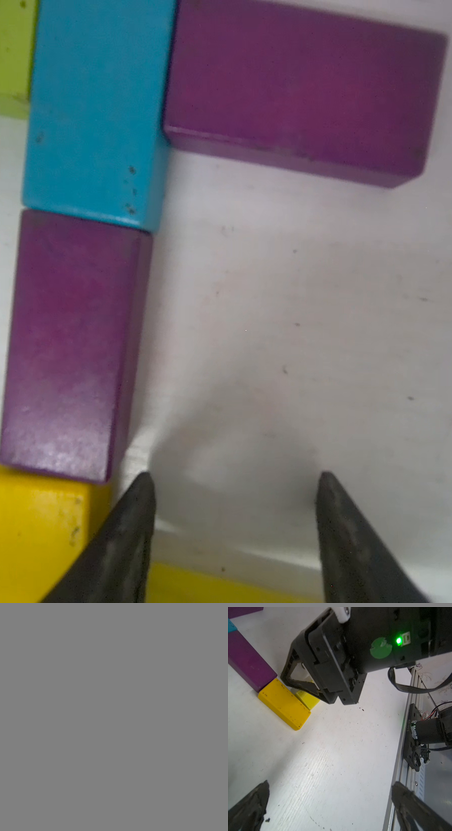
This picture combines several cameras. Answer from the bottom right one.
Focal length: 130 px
the lemon-yellow block at (307, 698) offset from gripper (L/R): Left: 3 centimetres.
the lemon-yellow block at (307, 698) depth value: 17 centimetres.
EE-frame vertical error the lemon-yellow block at (307, 698): Up: 3 centimetres.
